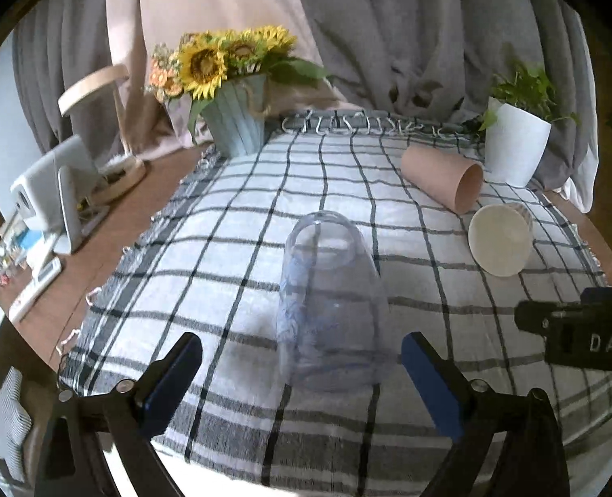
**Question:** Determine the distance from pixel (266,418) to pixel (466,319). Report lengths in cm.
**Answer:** 17.5 centimetres

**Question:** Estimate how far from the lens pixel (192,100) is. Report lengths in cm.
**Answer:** 32.9 centimetres

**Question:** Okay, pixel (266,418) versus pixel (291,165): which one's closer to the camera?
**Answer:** pixel (266,418)

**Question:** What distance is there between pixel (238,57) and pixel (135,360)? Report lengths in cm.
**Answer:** 40.3 centimetres

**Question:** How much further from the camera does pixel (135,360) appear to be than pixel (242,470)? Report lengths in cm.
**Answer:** 5.7 centimetres

